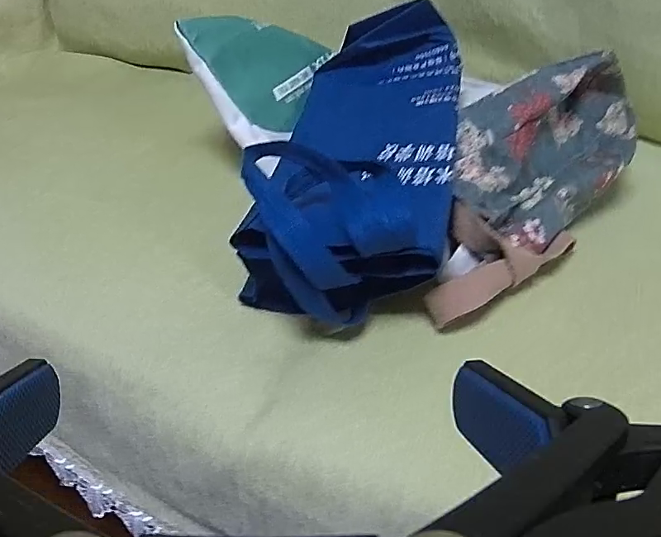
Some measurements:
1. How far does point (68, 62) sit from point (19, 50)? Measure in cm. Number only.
12.6
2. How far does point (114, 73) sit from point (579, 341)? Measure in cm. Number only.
80.7
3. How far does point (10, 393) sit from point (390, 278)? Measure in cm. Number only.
31.9
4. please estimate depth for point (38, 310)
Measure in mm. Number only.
471
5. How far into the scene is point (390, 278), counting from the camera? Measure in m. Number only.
0.406
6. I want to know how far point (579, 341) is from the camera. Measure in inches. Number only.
16.8
